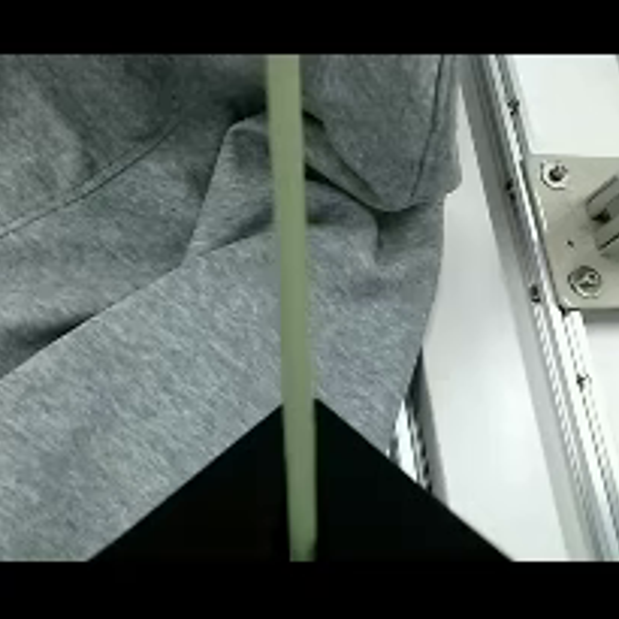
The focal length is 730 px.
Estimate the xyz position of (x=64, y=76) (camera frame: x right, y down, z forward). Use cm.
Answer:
(-12.4, -11.8, 36.4)

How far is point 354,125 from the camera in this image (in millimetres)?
342

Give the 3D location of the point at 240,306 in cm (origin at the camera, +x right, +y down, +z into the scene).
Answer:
(-3.3, -0.1, 34.3)

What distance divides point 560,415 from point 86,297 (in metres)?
0.248

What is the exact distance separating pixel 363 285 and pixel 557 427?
12.7cm

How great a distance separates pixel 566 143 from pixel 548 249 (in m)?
0.084

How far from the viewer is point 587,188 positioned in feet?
1.348

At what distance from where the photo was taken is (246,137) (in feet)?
1.252

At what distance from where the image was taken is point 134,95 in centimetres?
37.3

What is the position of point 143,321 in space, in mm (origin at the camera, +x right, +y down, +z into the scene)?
(-74, 5, 322)

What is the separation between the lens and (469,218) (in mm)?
421

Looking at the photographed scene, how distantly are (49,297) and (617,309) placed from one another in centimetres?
29.4

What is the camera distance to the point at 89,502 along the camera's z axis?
295 mm

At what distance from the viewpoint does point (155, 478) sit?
1.014ft

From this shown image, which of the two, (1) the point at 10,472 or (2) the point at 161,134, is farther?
(2) the point at 161,134

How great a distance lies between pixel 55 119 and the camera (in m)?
0.365

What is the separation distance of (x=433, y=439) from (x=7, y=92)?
277 mm

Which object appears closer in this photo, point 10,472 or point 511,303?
point 10,472

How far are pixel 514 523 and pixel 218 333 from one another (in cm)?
17.7

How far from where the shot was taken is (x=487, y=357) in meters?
0.394
